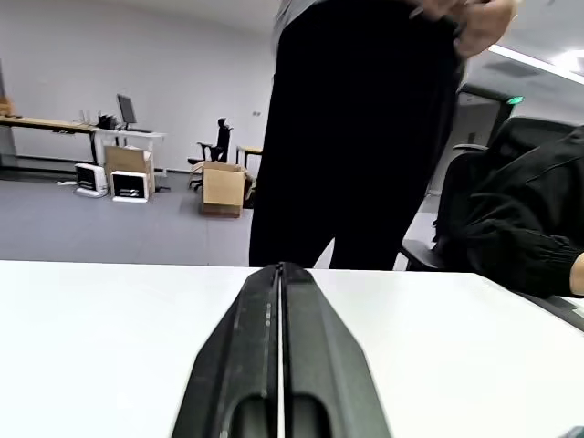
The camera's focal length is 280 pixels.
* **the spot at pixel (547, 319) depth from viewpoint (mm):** 435
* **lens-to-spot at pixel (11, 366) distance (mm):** 227
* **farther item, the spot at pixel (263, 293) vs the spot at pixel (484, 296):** spot at pixel (484, 296)
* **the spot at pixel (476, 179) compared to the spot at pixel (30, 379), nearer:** spot at pixel (30, 379)
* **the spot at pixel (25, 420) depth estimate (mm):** 191
